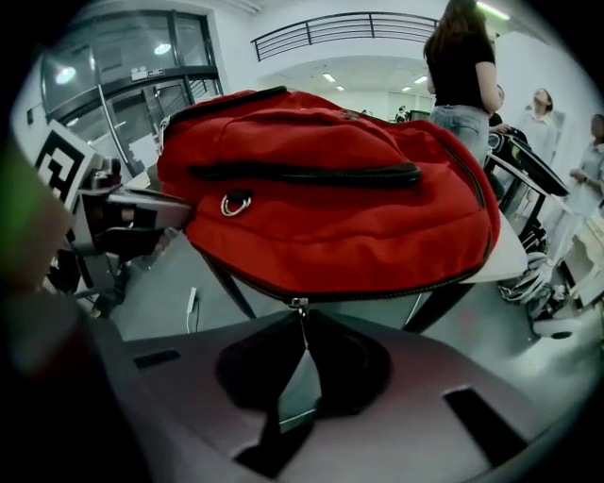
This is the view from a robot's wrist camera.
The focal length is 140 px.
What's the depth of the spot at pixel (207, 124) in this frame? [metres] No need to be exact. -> ~0.10 meters
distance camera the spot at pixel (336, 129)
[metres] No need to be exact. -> ~0.08 meters
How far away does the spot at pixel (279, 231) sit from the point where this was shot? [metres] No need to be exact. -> ~0.10 meters
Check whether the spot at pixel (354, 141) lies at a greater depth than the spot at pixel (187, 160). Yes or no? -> no
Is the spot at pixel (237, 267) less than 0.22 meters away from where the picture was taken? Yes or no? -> yes
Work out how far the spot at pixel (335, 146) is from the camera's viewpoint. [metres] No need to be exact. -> ~0.08 meters
